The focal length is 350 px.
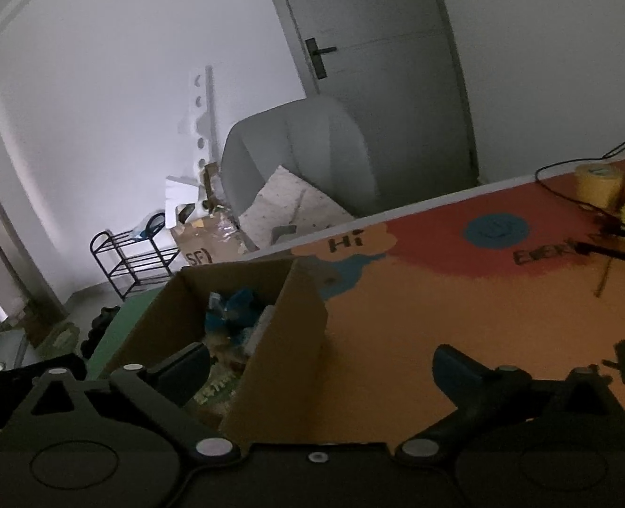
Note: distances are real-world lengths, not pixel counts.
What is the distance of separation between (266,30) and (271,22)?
0.171 ft

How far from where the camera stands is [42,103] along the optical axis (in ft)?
5.43

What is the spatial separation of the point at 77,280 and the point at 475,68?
3050 millimetres

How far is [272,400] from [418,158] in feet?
6.22

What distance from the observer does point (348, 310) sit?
393 mm

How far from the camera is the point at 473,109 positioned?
5.468 feet

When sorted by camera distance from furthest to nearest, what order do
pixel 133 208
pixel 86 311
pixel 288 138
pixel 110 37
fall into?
pixel 86 311 → pixel 133 208 → pixel 110 37 → pixel 288 138

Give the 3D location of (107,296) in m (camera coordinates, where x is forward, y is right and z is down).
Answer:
(2.325, -1.543, 0.309)

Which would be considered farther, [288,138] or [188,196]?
[188,196]

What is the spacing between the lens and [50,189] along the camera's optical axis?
6.462 ft

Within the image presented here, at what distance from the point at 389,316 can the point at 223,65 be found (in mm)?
1758

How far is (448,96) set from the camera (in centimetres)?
170.5

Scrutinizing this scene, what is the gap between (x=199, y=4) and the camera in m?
1.47

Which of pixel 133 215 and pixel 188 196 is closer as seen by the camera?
pixel 188 196

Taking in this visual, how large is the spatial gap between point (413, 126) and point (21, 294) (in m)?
3.13

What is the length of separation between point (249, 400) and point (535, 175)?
566 mm

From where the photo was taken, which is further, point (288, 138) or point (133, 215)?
point (133, 215)

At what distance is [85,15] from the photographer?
1413mm

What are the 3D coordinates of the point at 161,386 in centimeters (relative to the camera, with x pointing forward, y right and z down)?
(9.6, -4.6, 4.0)

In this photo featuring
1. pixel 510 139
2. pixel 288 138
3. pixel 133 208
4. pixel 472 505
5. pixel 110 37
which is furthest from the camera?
pixel 133 208

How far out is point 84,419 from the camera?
0.06 metres

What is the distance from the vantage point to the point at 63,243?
2.19 metres

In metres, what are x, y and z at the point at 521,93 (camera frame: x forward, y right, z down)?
(1.108, 0.817, -0.640)
